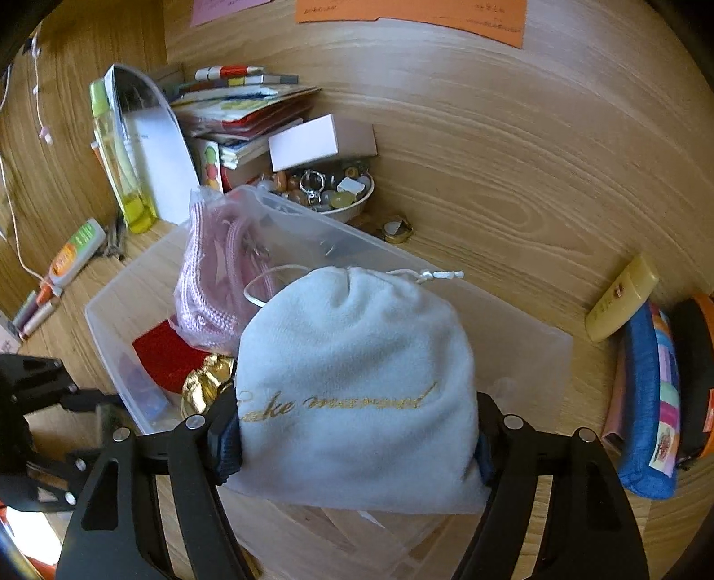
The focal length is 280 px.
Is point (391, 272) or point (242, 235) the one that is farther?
point (242, 235)

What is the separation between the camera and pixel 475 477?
2.46 inches

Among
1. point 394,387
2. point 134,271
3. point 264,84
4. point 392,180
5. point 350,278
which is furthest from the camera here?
point 392,180

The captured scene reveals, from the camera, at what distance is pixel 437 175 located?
24.1 cm

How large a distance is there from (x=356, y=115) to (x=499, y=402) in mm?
275

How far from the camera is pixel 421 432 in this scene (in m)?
0.068

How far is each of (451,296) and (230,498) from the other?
18.4 centimetres

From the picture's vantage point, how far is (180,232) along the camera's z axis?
170 millimetres

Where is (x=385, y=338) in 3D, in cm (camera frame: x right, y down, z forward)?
(0.8, 1.4, 7.7)

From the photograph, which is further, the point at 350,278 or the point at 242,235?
the point at 242,235

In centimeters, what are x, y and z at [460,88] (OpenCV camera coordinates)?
(8.6, -16.7, 17.3)

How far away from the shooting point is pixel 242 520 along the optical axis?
0.375ft

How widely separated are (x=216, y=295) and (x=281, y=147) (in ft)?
0.484

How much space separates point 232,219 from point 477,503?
0.672 ft

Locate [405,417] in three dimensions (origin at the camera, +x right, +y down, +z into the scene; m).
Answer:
(0.013, 0.035, 0.069)

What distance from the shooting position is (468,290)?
0.460 feet

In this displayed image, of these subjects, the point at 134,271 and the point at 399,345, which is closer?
the point at 399,345

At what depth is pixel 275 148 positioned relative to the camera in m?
0.216

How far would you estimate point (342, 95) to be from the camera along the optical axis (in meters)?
0.224

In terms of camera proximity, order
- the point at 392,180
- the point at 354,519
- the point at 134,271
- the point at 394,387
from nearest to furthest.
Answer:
1. the point at 394,387
2. the point at 354,519
3. the point at 134,271
4. the point at 392,180

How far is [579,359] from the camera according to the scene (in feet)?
0.635

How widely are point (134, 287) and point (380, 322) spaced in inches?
7.04

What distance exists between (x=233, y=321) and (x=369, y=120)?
21.8cm
